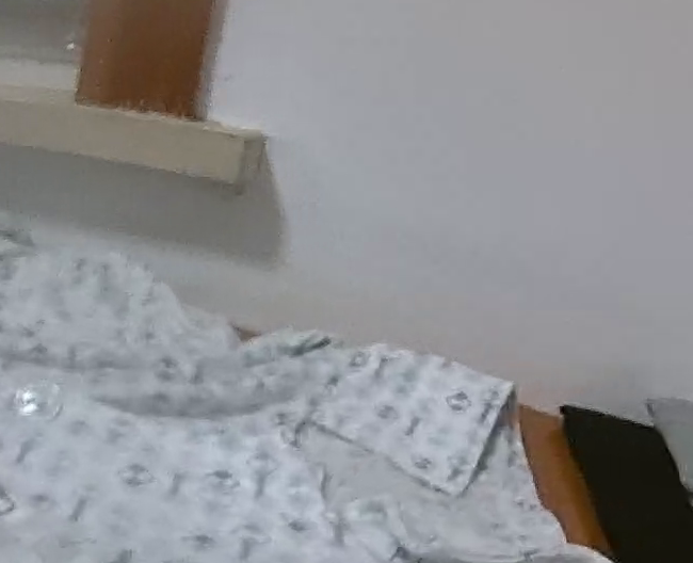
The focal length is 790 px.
The distance between the camera and point (623,86) comes out to 42.1cm.
The range from the camera to point (579,243) is 44.0cm.
Of point (252,484) and point (549,251), the one nearer the lens is point (252,484).
